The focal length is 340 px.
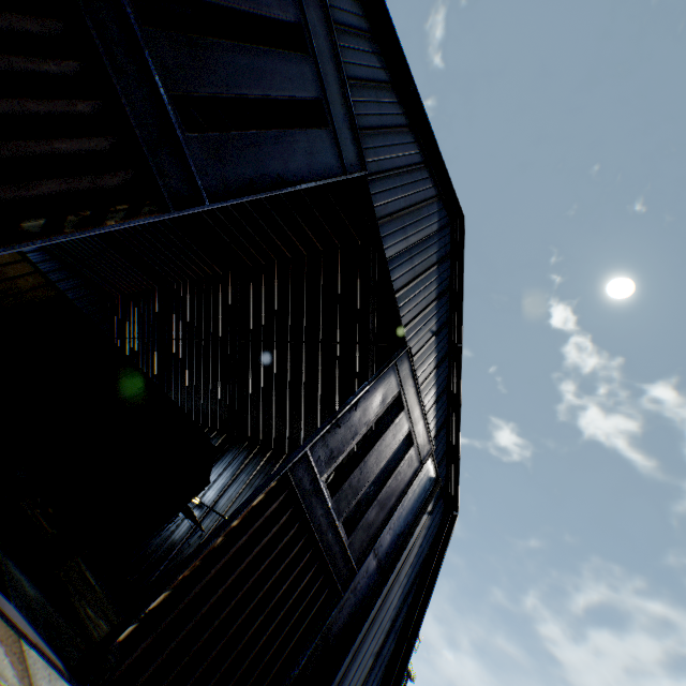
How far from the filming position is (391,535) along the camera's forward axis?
1164 cm

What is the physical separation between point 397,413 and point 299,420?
11.4m

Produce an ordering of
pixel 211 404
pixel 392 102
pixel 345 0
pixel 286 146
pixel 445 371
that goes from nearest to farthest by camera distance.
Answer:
pixel 286 146
pixel 345 0
pixel 392 102
pixel 445 371
pixel 211 404

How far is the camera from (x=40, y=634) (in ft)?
15.8

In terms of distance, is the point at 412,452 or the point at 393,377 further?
the point at 412,452

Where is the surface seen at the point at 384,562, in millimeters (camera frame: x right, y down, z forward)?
(1362, 7234, 11320)

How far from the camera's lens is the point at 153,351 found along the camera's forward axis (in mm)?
37188

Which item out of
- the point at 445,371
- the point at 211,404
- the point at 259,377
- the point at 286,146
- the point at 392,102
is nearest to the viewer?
the point at 286,146

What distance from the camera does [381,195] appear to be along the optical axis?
35.7ft

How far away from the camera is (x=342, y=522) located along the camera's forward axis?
31.7 ft

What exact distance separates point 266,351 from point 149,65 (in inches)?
766

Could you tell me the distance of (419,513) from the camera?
42.1ft

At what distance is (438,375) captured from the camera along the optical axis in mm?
14242

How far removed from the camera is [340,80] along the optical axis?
358 inches

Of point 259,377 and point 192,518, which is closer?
point 192,518

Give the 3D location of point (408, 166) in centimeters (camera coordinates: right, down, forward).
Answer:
(233, -624, 1214)

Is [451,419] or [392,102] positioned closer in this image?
[392,102]

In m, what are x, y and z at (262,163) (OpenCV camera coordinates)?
(-1.72, -3.81, 7.27)

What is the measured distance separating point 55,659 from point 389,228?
38.6 feet

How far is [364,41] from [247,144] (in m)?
6.34

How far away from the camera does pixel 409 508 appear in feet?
41.2

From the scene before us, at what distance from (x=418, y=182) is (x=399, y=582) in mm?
14419

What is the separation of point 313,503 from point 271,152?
826cm
